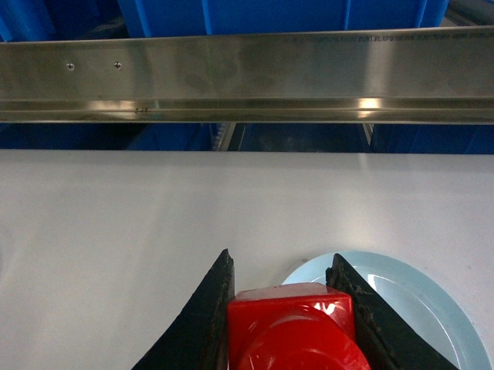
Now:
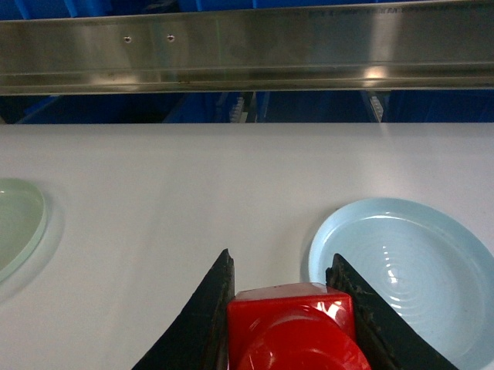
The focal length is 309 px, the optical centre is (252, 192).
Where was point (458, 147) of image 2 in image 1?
[442, 184]
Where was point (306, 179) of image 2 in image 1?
[273, 221]
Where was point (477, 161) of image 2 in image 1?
[463, 201]
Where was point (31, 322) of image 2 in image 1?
out of view
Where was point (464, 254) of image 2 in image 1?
[443, 322]
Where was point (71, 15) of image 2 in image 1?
[4, 38]
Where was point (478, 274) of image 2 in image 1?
[459, 348]
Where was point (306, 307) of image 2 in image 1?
on the gripper
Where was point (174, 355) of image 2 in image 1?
on the gripper
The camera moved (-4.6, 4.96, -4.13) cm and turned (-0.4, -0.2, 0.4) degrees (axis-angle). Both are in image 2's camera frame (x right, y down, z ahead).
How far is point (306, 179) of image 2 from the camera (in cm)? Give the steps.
In image 1: (273, 221)
Lens distortion: small
With the camera's turn undone = (273, 221) rotated by (0.4, 0.2, -0.4) degrees = (274, 219)
Disparity in y = 219 - 179 = 40 px
Pixels from centre = 219 - 192 = 27 px
Depth = (focal length × move down - pixels from centre × move ahead) / disparity = (309 × 4.96 - 27 × (-4.13)) / 40 = (1532.64 - (-111.51)) / 40 = 1644.15 / 40 = 41.1 cm
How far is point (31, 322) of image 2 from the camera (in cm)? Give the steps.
In image 1: out of view, so can't triangulate
Estimated depth ≈ 30.9 cm
